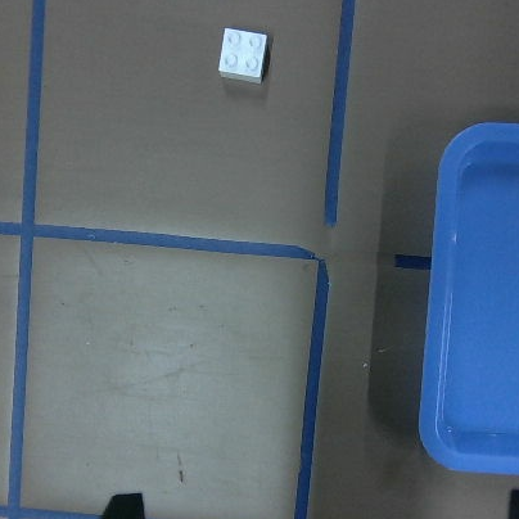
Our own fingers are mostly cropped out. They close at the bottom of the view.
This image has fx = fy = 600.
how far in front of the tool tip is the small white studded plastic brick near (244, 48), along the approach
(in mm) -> 271
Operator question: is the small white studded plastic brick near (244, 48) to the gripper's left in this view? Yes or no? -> Yes
